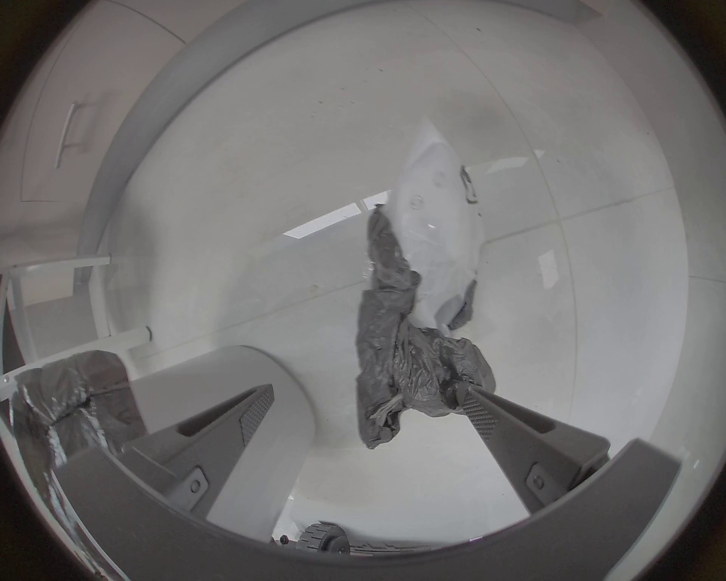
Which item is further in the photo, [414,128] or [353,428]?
[353,428]

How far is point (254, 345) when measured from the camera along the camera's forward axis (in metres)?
0.22

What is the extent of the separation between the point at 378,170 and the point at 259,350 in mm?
244

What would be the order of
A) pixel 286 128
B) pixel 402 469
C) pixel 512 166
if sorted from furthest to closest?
pixel 402 469 → pixel 286 128 → pixel 512 166

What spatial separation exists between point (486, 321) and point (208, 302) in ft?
1.11

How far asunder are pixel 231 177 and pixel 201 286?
0.15 m

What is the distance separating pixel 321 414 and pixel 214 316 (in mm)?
193

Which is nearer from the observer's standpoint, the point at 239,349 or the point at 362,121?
the point at 362,121

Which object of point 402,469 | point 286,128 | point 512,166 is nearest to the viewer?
point 512,166

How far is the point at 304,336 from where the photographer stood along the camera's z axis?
205 mm

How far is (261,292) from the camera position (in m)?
0.21

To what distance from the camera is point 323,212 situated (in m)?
0.18

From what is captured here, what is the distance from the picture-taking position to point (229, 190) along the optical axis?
0.20m

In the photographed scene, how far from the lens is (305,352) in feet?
0.68

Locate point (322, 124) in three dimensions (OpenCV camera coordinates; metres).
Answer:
(-0.044, -0.182, 0.172)

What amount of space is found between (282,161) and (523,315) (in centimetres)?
30.4

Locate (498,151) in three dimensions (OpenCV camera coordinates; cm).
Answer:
(13.7, -14.0, 14.6)

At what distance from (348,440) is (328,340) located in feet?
0.47

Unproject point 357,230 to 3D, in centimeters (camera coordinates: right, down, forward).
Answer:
(-0.5, -5.7, 18.2)

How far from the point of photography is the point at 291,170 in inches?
7.26

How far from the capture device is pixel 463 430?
18.9 cm

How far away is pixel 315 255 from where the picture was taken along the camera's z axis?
7.55 inches

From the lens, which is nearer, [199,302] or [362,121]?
[362,121]
